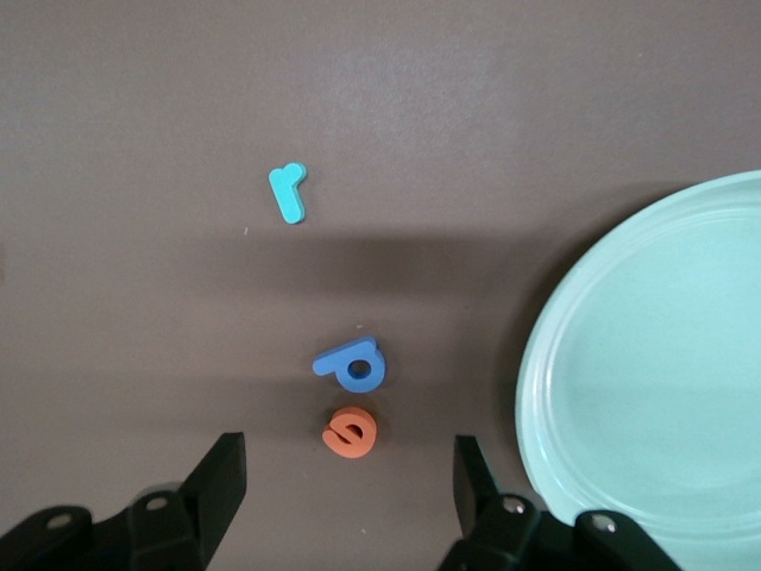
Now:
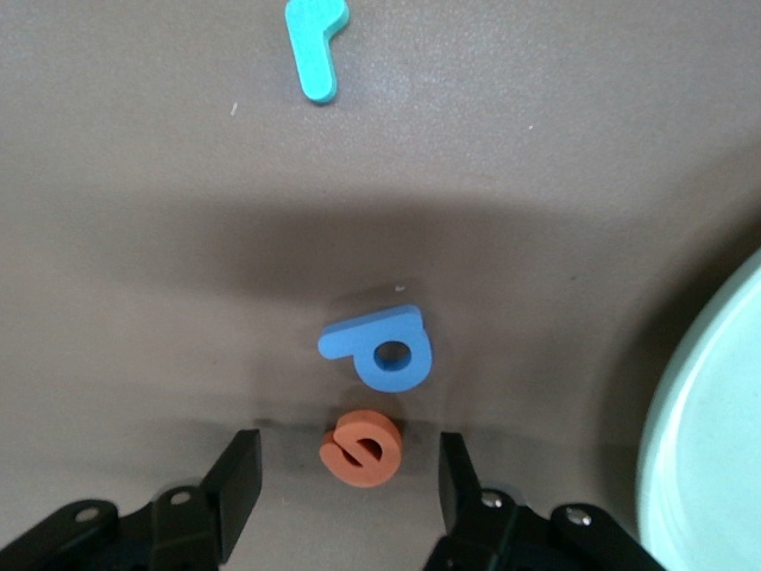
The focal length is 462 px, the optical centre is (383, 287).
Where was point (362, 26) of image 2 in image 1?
[314, 179]
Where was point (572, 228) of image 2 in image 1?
[459, 278]
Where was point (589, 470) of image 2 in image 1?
[499, 430]
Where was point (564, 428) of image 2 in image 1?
[478, 404]
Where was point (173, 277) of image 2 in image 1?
[218, 335]
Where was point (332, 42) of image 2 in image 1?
[298, 189]
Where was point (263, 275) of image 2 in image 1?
[274, 327]
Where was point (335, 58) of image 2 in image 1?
[301, 197]
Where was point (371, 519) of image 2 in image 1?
[363, 479]
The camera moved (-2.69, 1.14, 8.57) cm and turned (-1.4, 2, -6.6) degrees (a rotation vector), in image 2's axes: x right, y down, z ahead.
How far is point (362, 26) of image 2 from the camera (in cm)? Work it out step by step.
In image 1: (314, 179)
Lens distortion: small
Corrected for the turn = (314, 179) rotated by (1.4, -2, 6.6) degrees = (311, 158)
Shift in y = 158 - 26 = 132 px
Pixels from centre = 158 - 287 = -129 px
Depth = (focal length · move down - pixels from centre · move ahead) / shift = (462 · 1.14 - (-129) · 8.57) / 132 = (526.68 - (-1105.53)) / 132 = 1632.21 / 132 = 12.4 cm
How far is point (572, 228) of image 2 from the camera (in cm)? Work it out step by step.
In image 1: (459, 278)
Lens distortion: small
Corrected for the turn = (459, 278) rotated by (1.4, -2, 6.6) degrees = (444, 275)
Shift in x = 444 - 572 = -128 px
Pixels from centre = 444 - 383 = 61 px
Depth = (focal length · move right - pixels from centre · move ahead) / shift = (462 · (-2.69) - 61 · 8.57) / (-128) = (-1242.78 - 522.77) / (-128) = -1765.55 / (-128) = 13.8 cm
